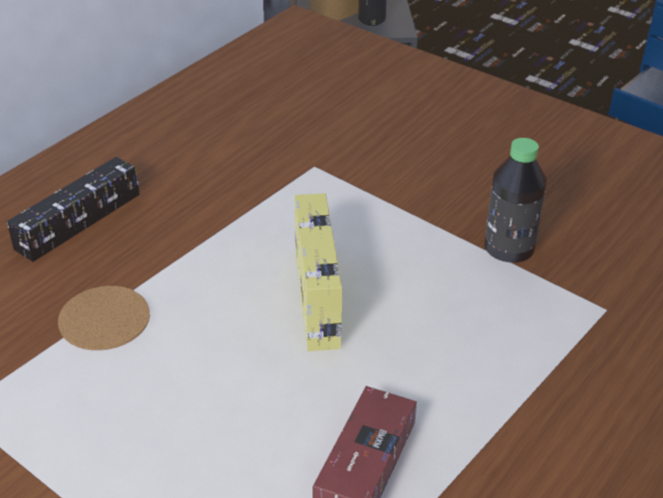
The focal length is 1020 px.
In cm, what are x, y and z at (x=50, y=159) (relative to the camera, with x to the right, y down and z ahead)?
(-38.1, -12.2, 139.5)

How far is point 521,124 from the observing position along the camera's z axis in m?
1.471

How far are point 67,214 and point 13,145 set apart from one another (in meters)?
0.287

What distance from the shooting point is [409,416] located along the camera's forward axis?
1.003 metres

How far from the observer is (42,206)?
123.9 cm

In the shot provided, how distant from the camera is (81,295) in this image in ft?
3.867

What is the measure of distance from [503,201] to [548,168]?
0.759 feet

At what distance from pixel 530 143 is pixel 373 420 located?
0.381m

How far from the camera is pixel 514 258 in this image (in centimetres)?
123.1

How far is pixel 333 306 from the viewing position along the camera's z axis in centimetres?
107.7

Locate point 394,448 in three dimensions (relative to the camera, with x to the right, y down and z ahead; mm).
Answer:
(60, 189, 973)

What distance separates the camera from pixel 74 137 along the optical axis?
1436mm

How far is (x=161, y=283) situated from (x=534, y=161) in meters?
0.455

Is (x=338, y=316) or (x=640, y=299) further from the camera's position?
(x=640, y=299)

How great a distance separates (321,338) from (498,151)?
1.504ft

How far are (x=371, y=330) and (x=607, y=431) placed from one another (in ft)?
0.901

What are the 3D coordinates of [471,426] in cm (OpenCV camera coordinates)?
(14.2, 18.0, 103.8)

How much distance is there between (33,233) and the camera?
3.966 ft

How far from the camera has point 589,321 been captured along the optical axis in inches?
45.53
